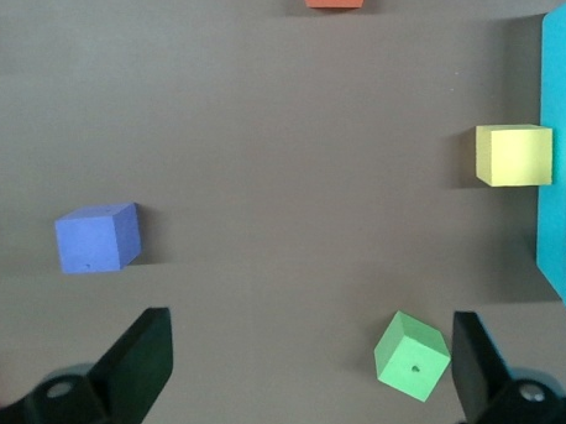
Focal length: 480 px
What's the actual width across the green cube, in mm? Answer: 80
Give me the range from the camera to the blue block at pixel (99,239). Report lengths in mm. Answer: 501
